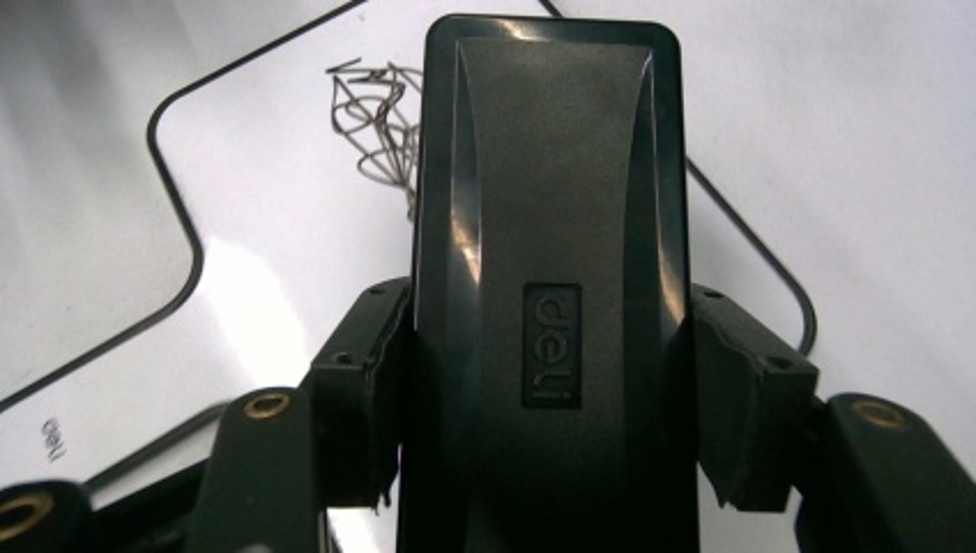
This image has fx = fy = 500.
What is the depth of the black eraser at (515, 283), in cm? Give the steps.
True size ≈ 4.1 cm
Edges: (415, 283), (684, 283)
Size in the image = 684 − 415 = 269 px
Distance = focal length × true size / size in the image = 500 × 4.1 / 269 = 7.6 cm
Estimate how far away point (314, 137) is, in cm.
18.6
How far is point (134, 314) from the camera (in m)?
0.173
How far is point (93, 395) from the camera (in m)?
0.161
